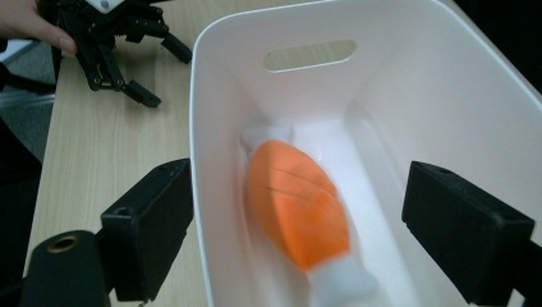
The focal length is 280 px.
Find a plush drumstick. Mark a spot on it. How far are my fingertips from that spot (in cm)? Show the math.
Where the fingertips would meet: at (292, 169), depth ≈ 11.2 cm
Plush drumstick: at (298, 209), depth ≈ 23.3 cm
Forward = object depth - fingertip depth = 23.3 - 11.2 = 12.1 cm
Right of the fingertips ≈ 1.5 cm
Down from the fingertips ≈ 4.0 cm
Distance = √(forward² + right² + down²) = √(12.1² + 1.5² + 4.0²) = 12.8 cm
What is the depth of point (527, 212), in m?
0.175
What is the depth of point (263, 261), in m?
0.260
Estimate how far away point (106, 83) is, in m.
0.306
